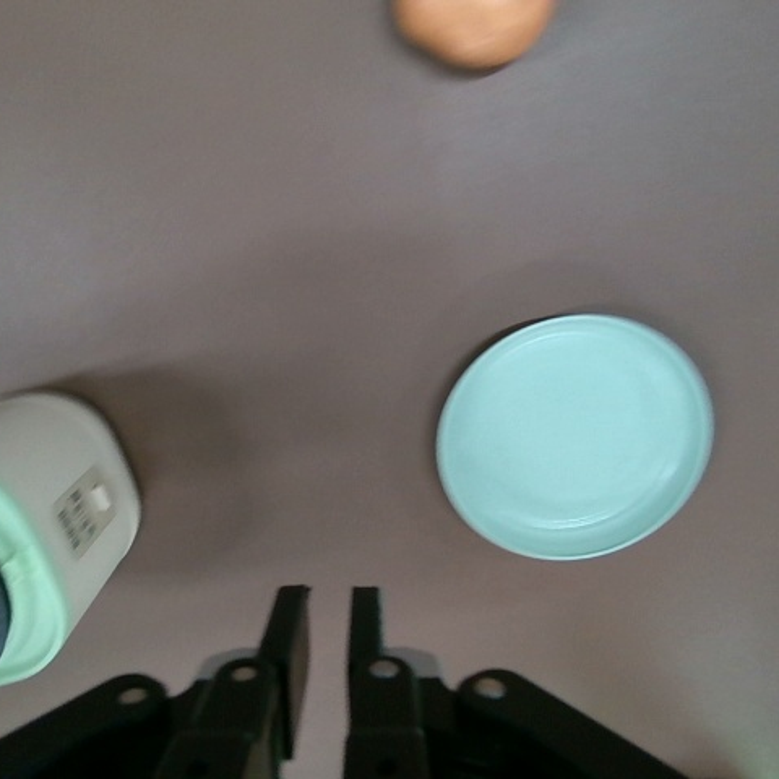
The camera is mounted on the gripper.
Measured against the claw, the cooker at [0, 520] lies left.
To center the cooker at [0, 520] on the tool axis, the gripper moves 20.8 cm left and 4.8 cm down.
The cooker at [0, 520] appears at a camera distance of 36.1 cm.
